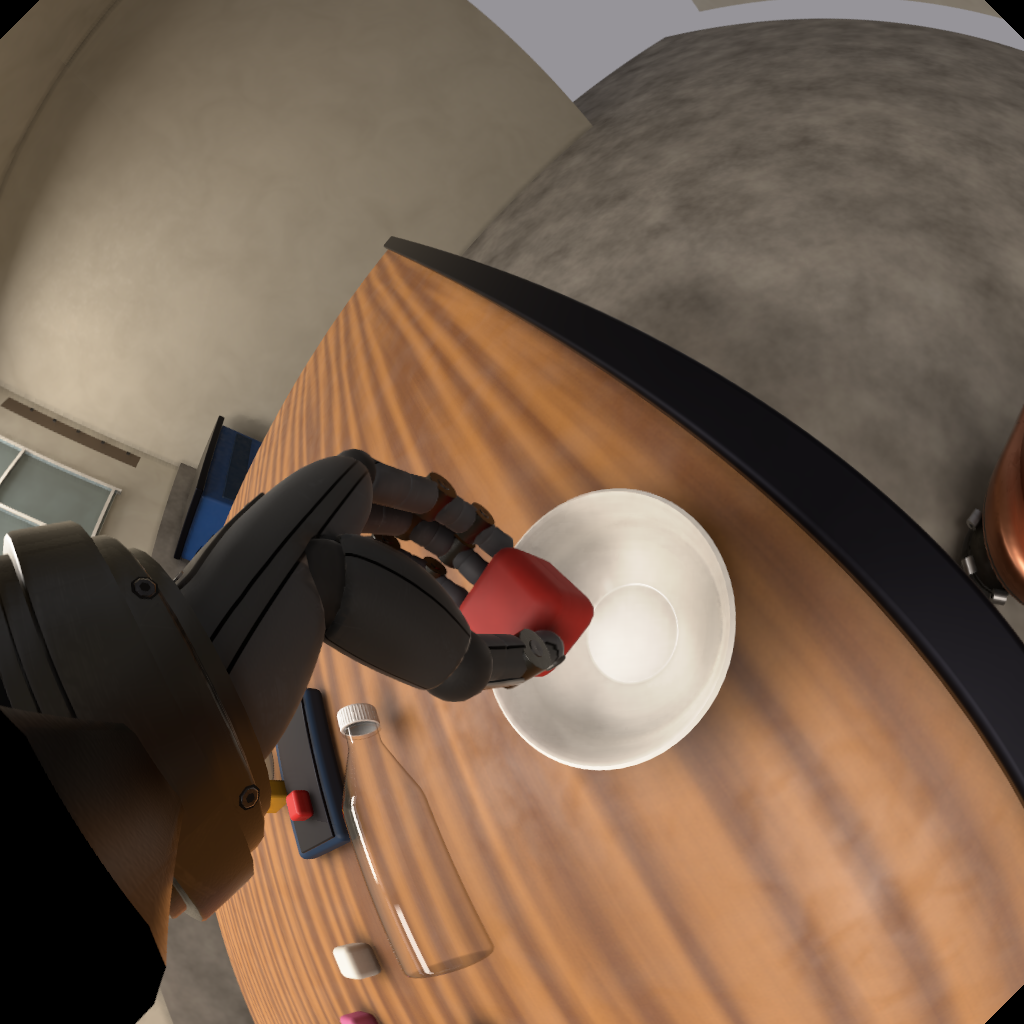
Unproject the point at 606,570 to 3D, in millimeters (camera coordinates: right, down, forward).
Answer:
(52, 32, 227)

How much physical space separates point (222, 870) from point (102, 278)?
3490mm

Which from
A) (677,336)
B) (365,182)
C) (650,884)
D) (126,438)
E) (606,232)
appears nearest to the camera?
(650,884)

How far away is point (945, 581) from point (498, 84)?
348.5 centimetres

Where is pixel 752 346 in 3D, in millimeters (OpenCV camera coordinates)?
(705, -485, 1027)

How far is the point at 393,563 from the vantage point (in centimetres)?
8.1

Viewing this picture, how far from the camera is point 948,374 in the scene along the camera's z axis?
0.598 meters

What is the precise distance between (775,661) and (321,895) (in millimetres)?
539

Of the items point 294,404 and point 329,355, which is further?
point 294,404

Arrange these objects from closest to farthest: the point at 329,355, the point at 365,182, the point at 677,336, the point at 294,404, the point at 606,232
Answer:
the point at 329,355, the point at 294,404, the point at 677,336, the point at 606,232, the point at 365,182

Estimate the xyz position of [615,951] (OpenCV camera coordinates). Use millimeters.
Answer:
(59, 249, 139)

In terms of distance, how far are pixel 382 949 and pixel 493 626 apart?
40.7 cm

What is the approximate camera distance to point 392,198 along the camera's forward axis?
2.204 m

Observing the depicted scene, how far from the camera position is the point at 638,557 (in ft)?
0.705

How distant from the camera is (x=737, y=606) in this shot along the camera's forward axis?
183mm

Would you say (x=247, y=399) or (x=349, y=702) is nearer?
(x=349, y=702)

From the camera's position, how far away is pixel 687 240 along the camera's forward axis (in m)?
1.309

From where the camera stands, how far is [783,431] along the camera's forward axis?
18.0 centimetres

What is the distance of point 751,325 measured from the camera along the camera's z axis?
1.044m

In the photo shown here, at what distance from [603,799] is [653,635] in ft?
0.320

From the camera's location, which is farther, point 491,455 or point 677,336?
point 677,336

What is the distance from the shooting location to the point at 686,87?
5.539ft

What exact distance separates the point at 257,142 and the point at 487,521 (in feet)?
10.256
